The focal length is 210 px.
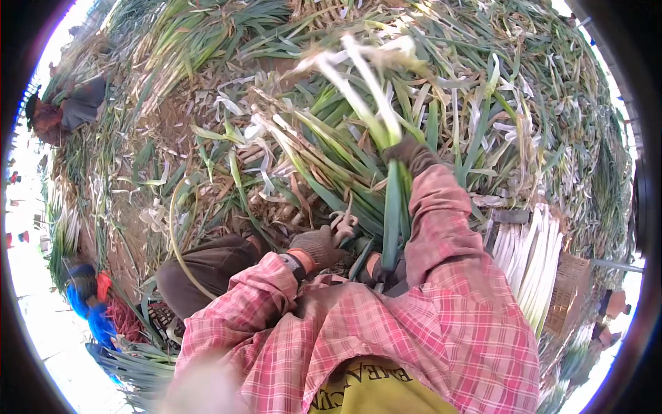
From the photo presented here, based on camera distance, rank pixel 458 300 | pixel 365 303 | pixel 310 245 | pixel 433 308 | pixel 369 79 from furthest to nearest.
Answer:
pixel 369 79
pixel 310 245
pixel 365 303
pixel 433 308
pixel 458 300

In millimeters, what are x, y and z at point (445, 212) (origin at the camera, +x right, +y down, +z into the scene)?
(198, 12, 316)

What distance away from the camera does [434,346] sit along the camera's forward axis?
0.182 meters

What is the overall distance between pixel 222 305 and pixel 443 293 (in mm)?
328

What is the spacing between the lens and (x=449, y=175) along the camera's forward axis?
1.143 feet

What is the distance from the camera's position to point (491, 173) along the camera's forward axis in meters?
0.583

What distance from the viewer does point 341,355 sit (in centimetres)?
18.6

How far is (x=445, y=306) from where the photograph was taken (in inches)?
8.51

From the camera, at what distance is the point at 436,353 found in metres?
0.172

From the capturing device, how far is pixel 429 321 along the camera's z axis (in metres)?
0.217

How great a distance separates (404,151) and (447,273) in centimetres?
27.9

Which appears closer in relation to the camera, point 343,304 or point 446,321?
point 446,321

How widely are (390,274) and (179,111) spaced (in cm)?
115.7

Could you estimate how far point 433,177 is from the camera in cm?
35.4

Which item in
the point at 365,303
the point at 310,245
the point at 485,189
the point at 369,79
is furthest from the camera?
the point at 485,189

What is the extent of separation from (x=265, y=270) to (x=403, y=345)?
24.9 centimetres

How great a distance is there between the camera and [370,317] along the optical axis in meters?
0.261

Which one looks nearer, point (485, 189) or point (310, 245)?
point (310, 245)

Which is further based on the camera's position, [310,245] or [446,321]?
[310,245]

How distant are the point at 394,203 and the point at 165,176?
38.30 inches

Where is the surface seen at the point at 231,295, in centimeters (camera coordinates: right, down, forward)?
(-16.1, 14.9, 30.2)

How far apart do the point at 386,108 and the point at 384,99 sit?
2.7cm

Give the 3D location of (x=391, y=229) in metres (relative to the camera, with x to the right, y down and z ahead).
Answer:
(0.156, 0.057, 0.506)
